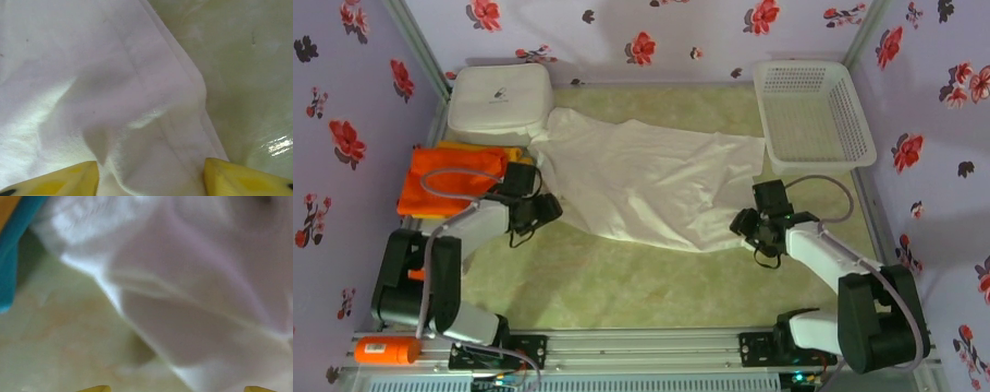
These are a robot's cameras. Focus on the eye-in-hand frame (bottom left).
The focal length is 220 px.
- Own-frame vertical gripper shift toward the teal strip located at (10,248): up
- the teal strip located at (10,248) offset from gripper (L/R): left 2 inches
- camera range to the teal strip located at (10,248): 2 inches
